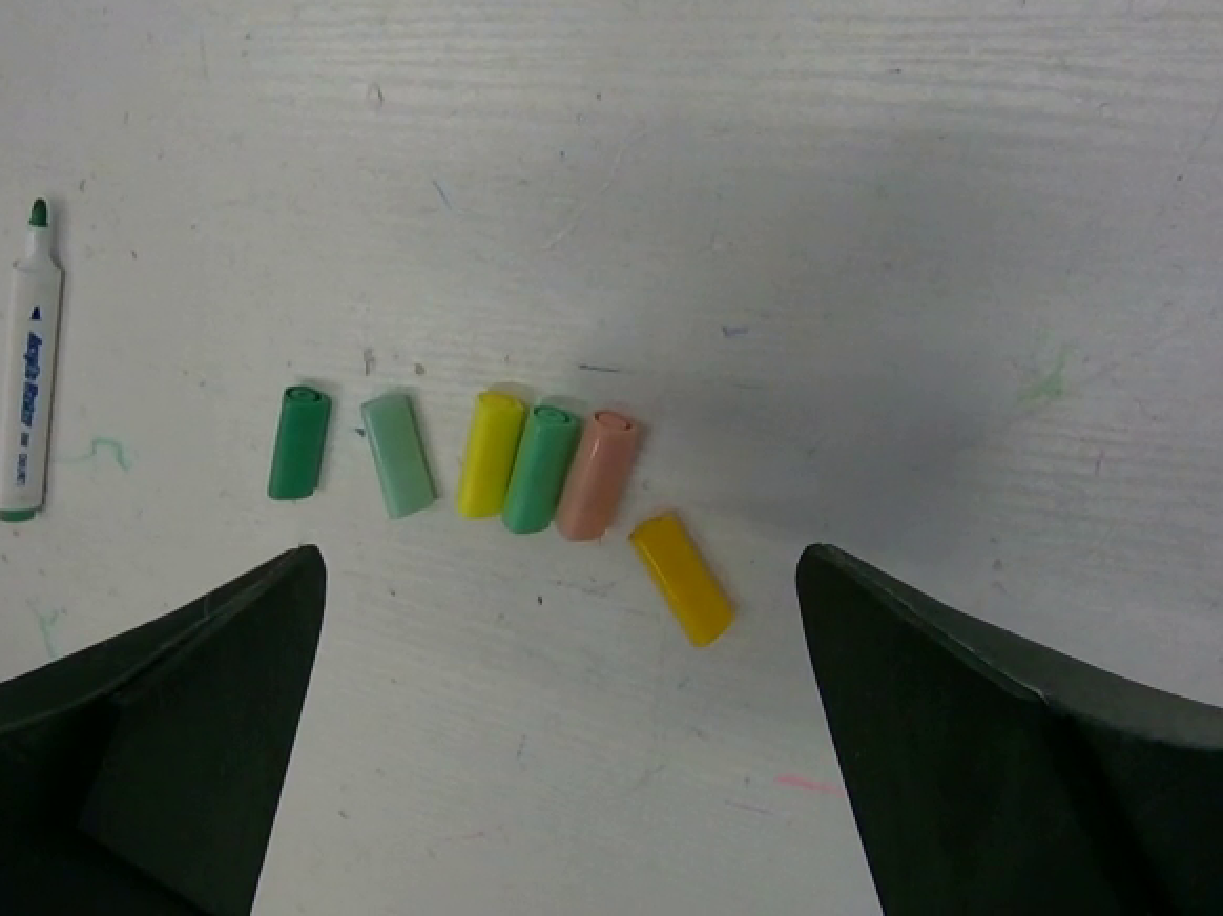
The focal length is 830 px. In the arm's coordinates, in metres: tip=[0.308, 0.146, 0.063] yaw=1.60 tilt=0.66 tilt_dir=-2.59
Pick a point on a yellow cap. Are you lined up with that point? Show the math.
Yellow cap: pixel (660, 538)
Going straight down, the gripper lands at: (635, 445)
Gap right in the image ≈ 0.006 m
Gap up in the image ≈ -0.022 m
Image right, in the arm's axes = (cos(yaw), sin(yaw)) = (cos(1.60), sin(1.60)) = (-0.029, 1.000)
Image up, in the arm's axes = (-sin(yaw), cos(yaw)) = (-1.000, -0.029)
Move = gap right × image right + gap up × image up = 0.006 × (-0.029, 1.000) + (-0.022) × (-1.000, -0.029) = (0.022, 0.007) m
New position = tip + move = (0.308, 0.146) + (0.022, 0.007) = (0.330, 0.153) m
Length of the move = √(0.022² + 0.007²) = 0.023 m
Lined up (within 0.02 m)? 0.023 ≥ 0.02, so no
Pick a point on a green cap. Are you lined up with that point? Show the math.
Green cap: pixel (547, 444)
Going straight down, the gripper lands at: (635, 445)
Gap right in the image ≈ -0.021 m
Gap up in the image ≈ -0.001 m
Image right, in the arm's axes = (cos(yaw), sin(yaw)) = (cos(1.60), sin(1.60)) = (-0.029, 1.000)
Image up, in the arm's axes = (-sin(yaw), cos(yaw)) = (-1.000, -0.029)
Move = gap right × image right + gap up × image up = -0.021 × (-0.029, 1.000) + (-0.001) × (-1.000, -0.029) = (0.002, -0.021) m
New position = tip + move = (0.308, 0.146) + (0.002, -0.021) = (0.310, 0.125) m
Length of the move = √(0.002² + (-0.021)²) = 0.021 m
Lined up (within 0.02 m)? 0.021 ≥ 0.02, so no
